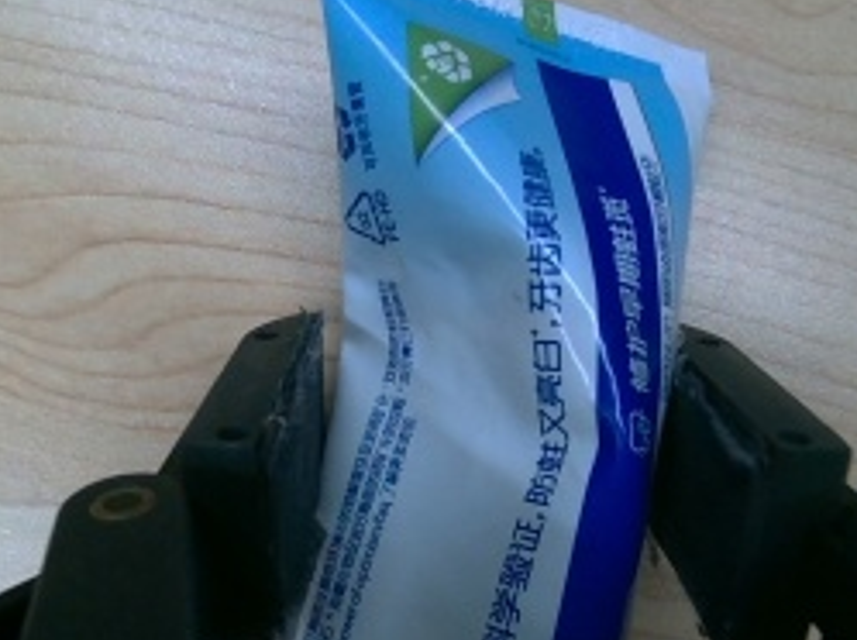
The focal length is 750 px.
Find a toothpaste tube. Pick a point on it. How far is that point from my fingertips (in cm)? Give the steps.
Where the fingertips would meet: pixel (477, 394), depth ~ 11.2 cm
Toothpaste tube: pixel (517, 111), depth ~ 7.8 cm
Ahead = object depth - fingertip depth = 7.8 - 11.2 = -3.4 cm
Right of the fingertips ~ 0.2 cm
Down from the fingertips ~ -3.1 cm
Distance = sqrt(ahead**2 + right**2 + down**2) = sqrt((-3.4)**2 + 0.2**2 + (-3.1)**2) = 4.6 cm
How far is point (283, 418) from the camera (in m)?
0.07
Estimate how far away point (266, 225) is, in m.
0.11
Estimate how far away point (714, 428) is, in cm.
7.4
